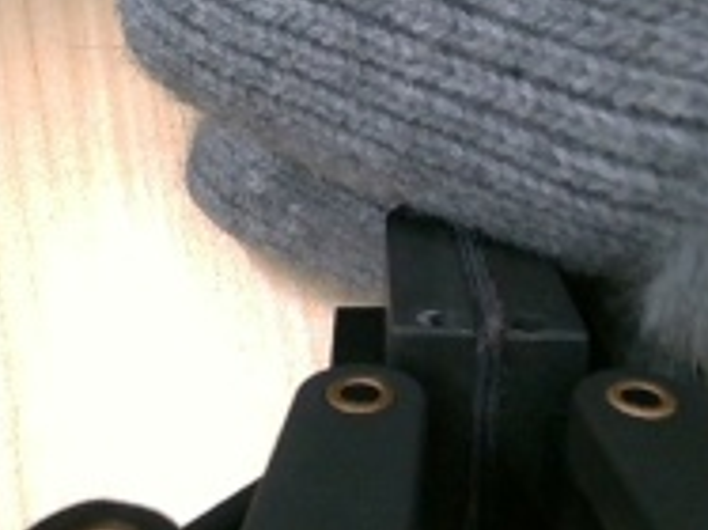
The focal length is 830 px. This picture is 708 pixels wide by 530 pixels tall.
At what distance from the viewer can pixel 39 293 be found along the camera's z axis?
0.145 m

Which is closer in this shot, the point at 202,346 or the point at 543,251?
the point at 543,251

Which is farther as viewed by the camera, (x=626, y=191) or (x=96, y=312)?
(x=96, y=312)

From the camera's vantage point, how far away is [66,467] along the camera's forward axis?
0.432 ft

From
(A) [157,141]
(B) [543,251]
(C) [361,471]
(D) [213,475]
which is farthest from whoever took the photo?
(A) [157,141]

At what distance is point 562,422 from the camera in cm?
7.7

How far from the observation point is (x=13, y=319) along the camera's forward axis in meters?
0.144

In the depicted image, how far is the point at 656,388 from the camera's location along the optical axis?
72 mm

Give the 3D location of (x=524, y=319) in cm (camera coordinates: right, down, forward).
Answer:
(1.6, 0.5, 7.8)

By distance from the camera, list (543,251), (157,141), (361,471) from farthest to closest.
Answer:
1. (157,141)
2. (543,251)
3. (361,471)

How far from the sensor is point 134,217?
5.82 inches

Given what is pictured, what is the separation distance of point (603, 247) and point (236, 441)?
0.068m

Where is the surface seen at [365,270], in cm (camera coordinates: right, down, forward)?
(0.2, 0.1, 12.7)

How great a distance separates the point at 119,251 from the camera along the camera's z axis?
14.5 cm

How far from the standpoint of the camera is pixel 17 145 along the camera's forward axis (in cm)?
15.9

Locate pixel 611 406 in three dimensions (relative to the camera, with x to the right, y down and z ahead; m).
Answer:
(0.022, 0.012, 0.069)

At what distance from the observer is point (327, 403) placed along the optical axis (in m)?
0.070

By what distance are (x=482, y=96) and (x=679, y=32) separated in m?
0.025

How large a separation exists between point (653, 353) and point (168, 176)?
9.5 cm

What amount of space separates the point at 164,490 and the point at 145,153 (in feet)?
0.201

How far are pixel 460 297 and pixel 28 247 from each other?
9.7 cm

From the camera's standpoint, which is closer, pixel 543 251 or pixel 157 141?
pixel 543 251
